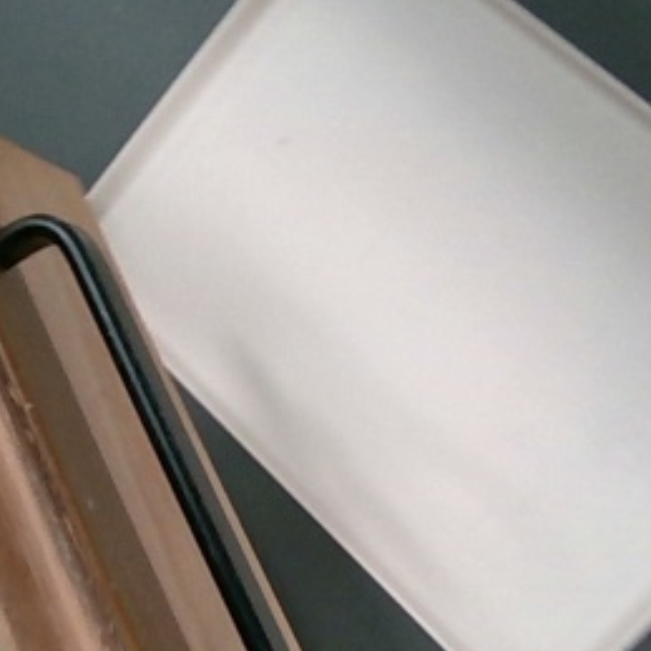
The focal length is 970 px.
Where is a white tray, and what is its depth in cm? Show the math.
Location: (534, 350)
Edge pixels: (277, 475), (645, 107)
Size in pixels = sqrt((645 - 277)^2 + (475 - 107)^2) = 520 px
Physical size: about 27.1 cm
Depth = focal length * physical size / size in pixels = 970 * 27.1 / 520 = 50.6 cm
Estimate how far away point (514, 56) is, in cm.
50.5
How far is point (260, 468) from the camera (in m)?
0.540
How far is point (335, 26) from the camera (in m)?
0.534
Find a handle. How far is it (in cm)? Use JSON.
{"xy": [3, 250], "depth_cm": 26.7}
